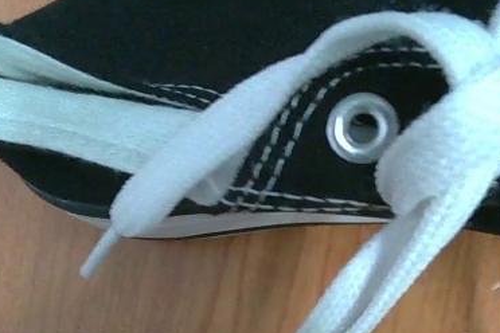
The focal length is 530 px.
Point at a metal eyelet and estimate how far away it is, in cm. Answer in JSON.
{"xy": [363, 121], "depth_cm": 9.3}
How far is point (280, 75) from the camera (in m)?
0.088
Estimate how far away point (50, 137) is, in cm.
9.9
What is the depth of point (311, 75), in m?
0.088
